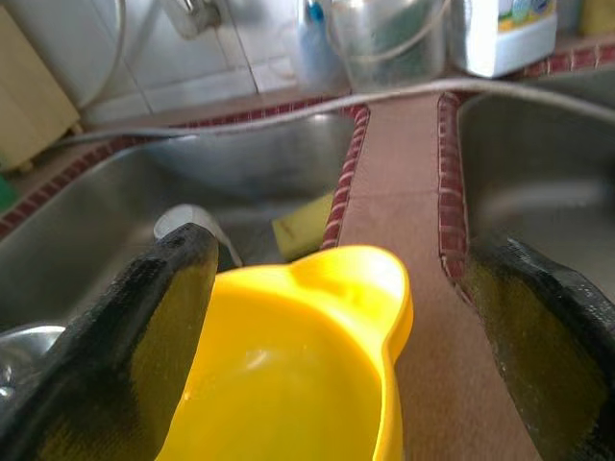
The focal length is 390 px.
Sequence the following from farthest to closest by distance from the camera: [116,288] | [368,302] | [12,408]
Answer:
1. [368,302]
2. [116,288]
3. [12,408]

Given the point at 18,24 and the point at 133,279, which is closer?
the point at 133,279

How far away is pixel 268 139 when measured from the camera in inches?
19.13

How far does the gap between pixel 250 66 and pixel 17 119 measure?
1.080 ft

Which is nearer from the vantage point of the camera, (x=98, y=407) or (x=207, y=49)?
(x=98, y=407)

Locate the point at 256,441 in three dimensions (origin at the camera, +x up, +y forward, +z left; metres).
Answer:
(-0.078, 0.138, 0.018)

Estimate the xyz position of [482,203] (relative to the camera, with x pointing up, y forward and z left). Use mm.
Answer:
(25, 434, -200)

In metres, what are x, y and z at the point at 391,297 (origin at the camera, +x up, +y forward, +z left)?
(-0.023, 0.124, -0.027)

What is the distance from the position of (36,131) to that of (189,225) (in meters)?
0.59

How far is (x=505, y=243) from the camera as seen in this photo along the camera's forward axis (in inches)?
3.60

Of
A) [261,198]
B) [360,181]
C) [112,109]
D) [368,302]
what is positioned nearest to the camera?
[368,302]

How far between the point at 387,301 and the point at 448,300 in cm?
8.2

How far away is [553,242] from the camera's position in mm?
399

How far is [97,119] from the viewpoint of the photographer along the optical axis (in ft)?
2.13

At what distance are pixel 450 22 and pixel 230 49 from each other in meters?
0.29

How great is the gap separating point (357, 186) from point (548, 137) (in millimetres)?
240

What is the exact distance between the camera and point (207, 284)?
9.2 centimetres

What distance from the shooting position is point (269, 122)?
0.46m

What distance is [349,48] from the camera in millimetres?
374

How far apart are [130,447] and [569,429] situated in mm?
74

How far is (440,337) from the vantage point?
17.8 centimetres

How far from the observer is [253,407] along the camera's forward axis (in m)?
0.15

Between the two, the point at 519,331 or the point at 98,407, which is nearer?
the point at 98,407
